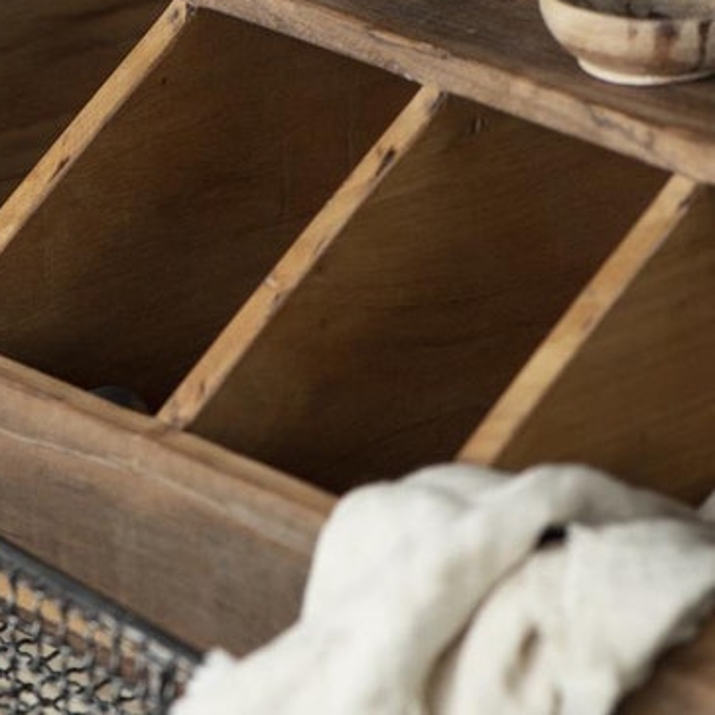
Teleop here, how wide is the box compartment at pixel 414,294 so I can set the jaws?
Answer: 0.09 m.
